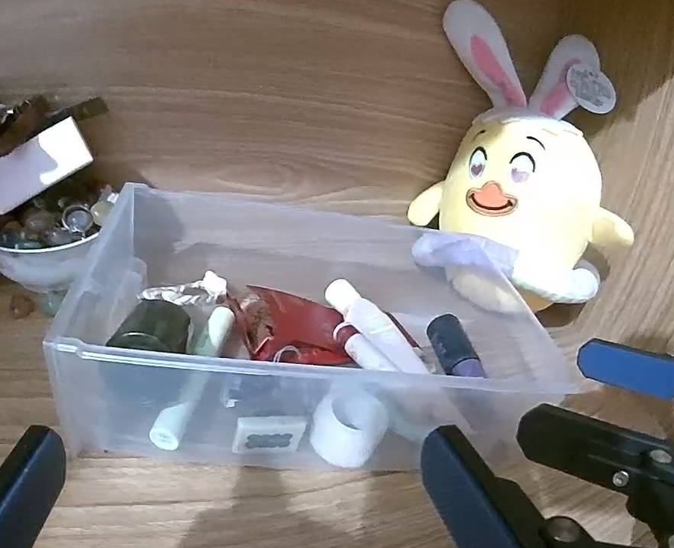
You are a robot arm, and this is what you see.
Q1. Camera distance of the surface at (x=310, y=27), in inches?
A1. 13

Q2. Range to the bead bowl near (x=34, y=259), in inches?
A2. 10

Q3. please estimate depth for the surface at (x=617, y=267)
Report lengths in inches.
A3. 15

